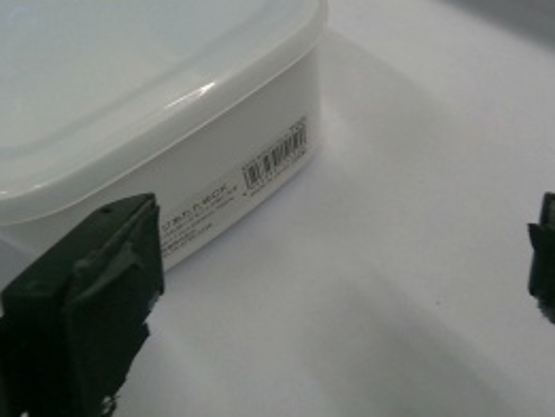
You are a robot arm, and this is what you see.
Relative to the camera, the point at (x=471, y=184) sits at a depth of 160 mm.
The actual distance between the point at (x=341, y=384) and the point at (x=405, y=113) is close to 106 mm.
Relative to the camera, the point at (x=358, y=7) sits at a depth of 220 mm.
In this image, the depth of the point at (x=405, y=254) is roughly 149 mm.
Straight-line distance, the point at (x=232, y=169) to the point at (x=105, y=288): 79 mm.
